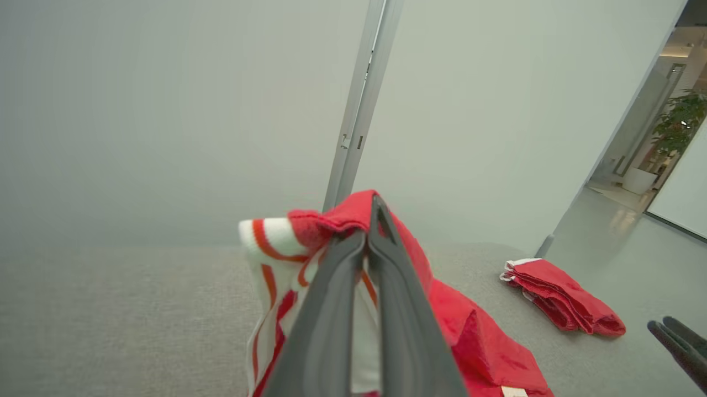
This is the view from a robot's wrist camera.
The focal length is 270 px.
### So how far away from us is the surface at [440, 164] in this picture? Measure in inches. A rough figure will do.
around 33 inches

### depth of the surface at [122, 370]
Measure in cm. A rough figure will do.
around 22 centimeters

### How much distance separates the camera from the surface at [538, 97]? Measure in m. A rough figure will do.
around 0.84 meters

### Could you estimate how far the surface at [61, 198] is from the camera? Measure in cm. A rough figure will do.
around 52 centimeters

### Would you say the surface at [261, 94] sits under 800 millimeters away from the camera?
yes

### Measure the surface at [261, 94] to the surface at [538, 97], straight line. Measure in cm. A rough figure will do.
around 84 centimeters

